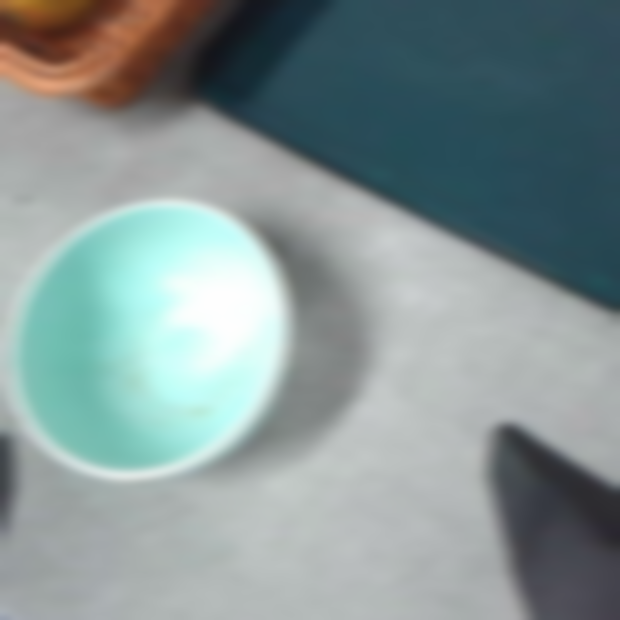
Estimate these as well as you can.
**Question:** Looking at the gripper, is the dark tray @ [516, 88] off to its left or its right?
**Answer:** right

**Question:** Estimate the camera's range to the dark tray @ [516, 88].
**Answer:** approx. 41.0 cm

